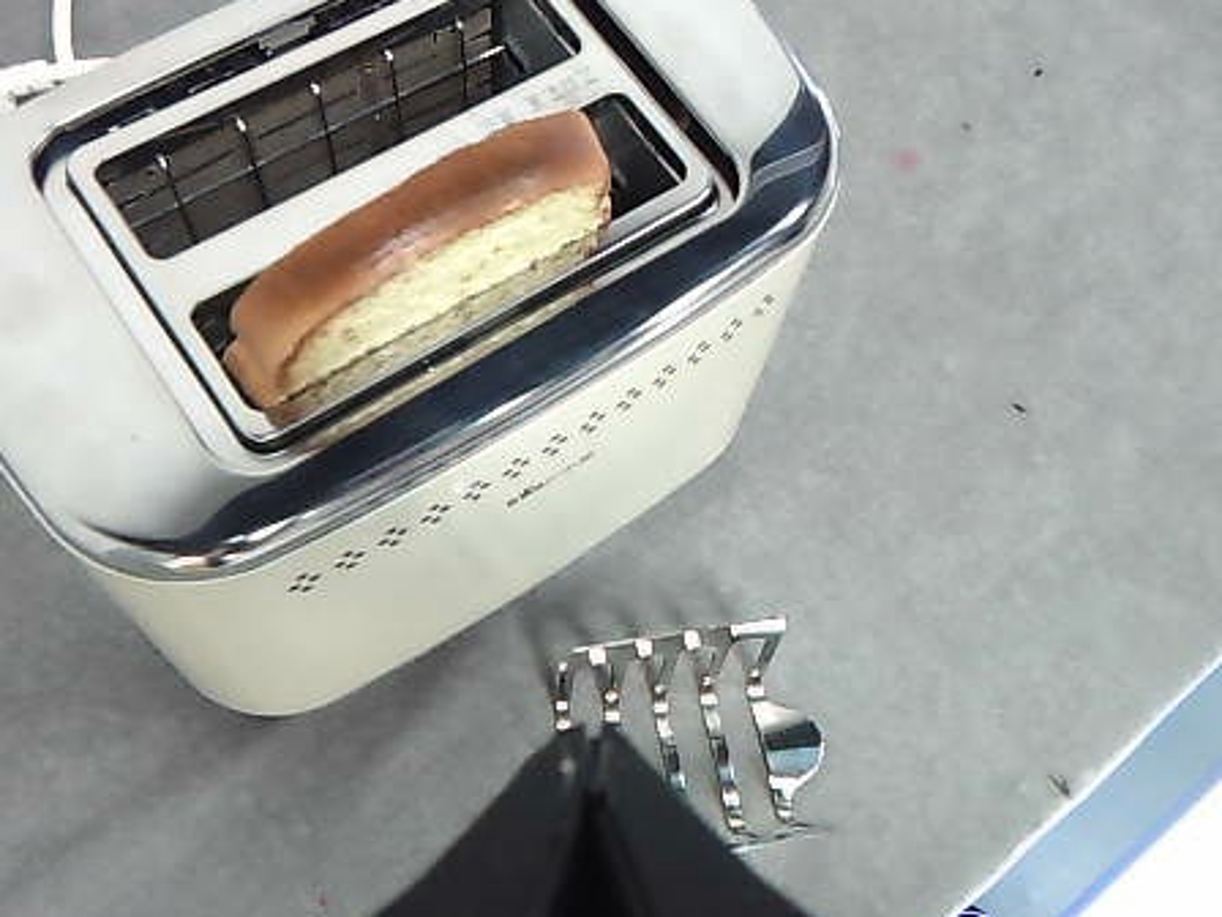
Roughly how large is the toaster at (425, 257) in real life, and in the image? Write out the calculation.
True size ≈ 24.6 cm
Edges: (22, 496), (784, 47)
Size in pixels = sqrt((784 - 22)^2 + (496 - 47)^2) = 884 px
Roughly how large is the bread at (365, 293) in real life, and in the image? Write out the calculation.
True size ≈ 10.8 cm
Edges: (229, 371), (603, 158)
Size in pixels = sqrt((603 - 229)^2 + (371 - 158)^2) = 430 px
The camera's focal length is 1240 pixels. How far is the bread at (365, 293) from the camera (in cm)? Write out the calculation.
Distance from the camera = focal length * true size / size in pixels = 1240 * 10.8 / 430 = 31.1 cm
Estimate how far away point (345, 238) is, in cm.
29.5
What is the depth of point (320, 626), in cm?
37.2
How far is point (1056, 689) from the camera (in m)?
0.49
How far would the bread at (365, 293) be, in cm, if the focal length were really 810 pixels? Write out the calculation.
Distance from the camera = focal length * true size / size in pixels = 810 * 10.8 / 430 = 20.3 cm
